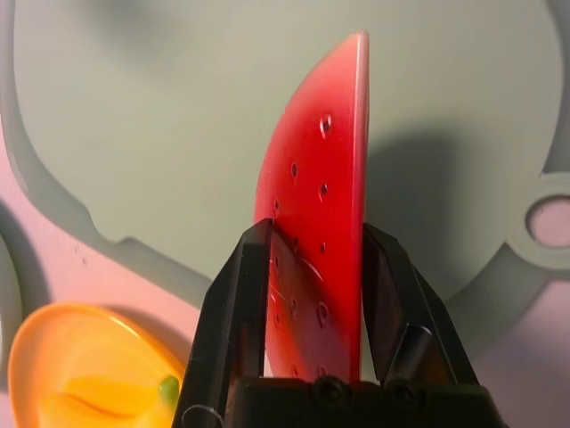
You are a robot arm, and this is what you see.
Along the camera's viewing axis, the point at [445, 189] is 14.3 cm out.
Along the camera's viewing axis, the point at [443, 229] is 14.6 cm out.
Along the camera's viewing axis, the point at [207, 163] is 19.6 cm out.
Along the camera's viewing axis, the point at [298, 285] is 12.0 cm out.
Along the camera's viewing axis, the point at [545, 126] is 12.5 cm out.
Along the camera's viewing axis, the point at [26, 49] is 25.2 cm out.
